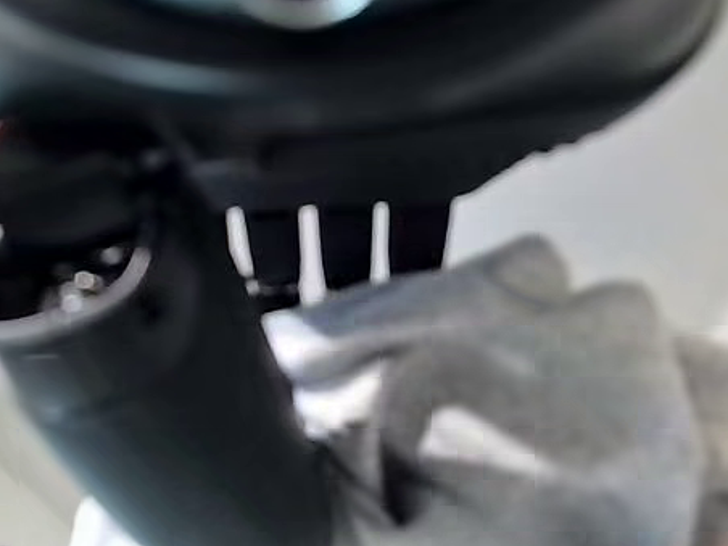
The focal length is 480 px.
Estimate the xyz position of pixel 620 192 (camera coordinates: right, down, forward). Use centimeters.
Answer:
(25.7, -7.9, 52.2)

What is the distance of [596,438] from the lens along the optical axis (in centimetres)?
9.1

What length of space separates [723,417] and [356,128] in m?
0.092

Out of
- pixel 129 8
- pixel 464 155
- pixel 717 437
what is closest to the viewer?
pixel 129 8

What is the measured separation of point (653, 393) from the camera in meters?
0.093

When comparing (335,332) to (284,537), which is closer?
(284,537)

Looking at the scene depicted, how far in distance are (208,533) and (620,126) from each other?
1.804 feet

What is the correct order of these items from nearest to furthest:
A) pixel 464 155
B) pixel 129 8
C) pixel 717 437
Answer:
pixel 129 8, pixel 464 155, pixel 717 437

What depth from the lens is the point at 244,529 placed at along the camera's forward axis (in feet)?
0.237

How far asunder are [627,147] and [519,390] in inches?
19.49

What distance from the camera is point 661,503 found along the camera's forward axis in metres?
0.086

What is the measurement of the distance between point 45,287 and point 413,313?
0.069m

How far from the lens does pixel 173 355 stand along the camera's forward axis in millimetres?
56

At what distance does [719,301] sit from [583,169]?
0.600 feet

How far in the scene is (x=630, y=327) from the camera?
97 millimetres

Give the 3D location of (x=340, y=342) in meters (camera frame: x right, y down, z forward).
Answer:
(-0.005, 0.015, 0.105)

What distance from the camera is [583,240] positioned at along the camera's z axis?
544mm

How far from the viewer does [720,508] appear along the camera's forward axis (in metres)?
0.090

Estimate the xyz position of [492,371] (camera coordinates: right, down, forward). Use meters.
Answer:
(0.025, 0.020, 0.097)

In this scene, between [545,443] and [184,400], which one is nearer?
[184,400]

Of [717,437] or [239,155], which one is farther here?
[717,437]

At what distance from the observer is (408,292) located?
10.8 centimetres

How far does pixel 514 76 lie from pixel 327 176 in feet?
0.090
